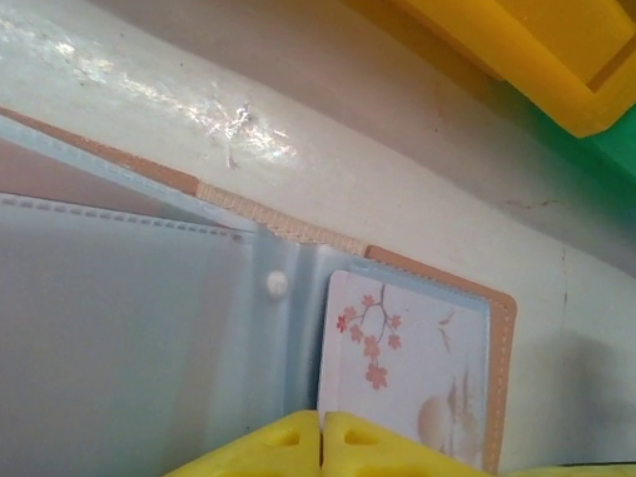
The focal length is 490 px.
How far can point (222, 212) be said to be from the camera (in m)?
0.095

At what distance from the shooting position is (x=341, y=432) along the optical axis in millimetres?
81

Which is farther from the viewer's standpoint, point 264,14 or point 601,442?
point 601,442

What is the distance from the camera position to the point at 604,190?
0.204 m

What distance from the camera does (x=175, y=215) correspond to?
3.48 inches

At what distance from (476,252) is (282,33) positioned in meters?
0.082

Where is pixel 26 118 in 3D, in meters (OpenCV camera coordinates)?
(-0.048, -0.020, 0.080)

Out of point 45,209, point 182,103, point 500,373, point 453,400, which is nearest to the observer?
point 45,209

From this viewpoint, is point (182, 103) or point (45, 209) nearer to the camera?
point (45, 209)

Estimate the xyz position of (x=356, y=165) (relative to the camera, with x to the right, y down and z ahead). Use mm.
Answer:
(9, -18, 123)

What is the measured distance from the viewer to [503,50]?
115mm

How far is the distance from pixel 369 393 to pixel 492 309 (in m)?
0.060

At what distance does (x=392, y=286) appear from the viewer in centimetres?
11.5

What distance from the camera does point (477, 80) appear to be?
0.160 metres

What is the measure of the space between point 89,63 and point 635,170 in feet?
0.514

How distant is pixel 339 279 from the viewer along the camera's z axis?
0.344ft

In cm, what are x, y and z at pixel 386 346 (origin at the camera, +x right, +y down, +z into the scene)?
(1.5, 2.4, 11.0)

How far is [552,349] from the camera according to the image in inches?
6.46

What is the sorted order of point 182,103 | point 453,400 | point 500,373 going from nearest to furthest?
point 182,103 < point 453,400 < point 500,373

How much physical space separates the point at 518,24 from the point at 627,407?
0.522 ft

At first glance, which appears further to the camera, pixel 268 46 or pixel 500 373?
pixel 500 373

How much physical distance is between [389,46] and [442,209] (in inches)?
1.86
